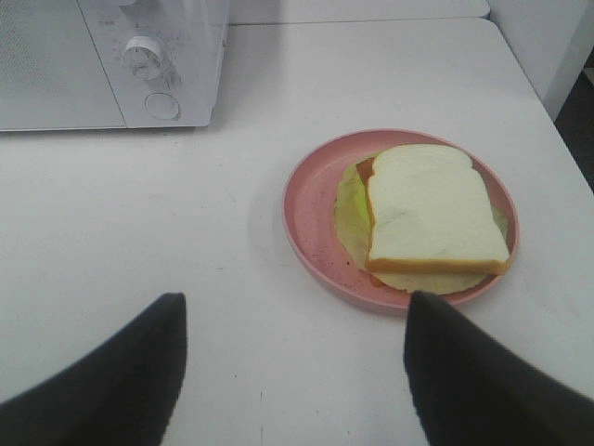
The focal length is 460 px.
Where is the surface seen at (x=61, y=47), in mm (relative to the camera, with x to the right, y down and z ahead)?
(-223, -149, 444)

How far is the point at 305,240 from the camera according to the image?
43.2 cm

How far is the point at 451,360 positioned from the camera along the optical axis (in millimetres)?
92

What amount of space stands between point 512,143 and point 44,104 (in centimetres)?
50.9

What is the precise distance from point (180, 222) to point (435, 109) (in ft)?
1.071

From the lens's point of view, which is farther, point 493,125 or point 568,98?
point 568,98

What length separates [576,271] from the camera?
1.354 ft

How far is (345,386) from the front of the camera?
0.352m

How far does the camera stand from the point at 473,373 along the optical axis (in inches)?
3.26

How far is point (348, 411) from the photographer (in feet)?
1.119

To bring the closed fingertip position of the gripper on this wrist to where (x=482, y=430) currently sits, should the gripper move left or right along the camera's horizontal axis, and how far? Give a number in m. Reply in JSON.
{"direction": "right", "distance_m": 0.031}

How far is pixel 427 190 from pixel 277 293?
0.159 metres

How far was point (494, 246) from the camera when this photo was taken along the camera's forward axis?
0.363 metres

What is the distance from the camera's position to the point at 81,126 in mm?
520

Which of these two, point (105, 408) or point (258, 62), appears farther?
point (258, 62)

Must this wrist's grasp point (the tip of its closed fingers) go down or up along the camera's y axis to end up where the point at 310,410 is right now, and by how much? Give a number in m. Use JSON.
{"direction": "down", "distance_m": 0.119}

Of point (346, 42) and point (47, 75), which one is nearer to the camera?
point (47, 75)

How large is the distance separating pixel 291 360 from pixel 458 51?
1.583 ft

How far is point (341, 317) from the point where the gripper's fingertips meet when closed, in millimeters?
277

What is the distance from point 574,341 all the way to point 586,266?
0.259ft

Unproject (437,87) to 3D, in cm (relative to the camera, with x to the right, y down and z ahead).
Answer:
(17.6, -14.7, 58.6)

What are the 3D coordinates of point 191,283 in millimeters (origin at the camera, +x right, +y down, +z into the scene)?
(-94, 70, 411)

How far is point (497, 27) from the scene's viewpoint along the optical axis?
0.676 m

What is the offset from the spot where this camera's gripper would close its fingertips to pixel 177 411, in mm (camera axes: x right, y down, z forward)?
(-88, 120, 224)

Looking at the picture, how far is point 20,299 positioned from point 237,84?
1.133 ft

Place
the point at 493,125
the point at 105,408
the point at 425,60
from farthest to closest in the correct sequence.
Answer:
the point at 425,60 → the point at 493,125 → the point at 105,408

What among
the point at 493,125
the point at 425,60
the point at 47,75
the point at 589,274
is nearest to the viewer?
the point at 589,274
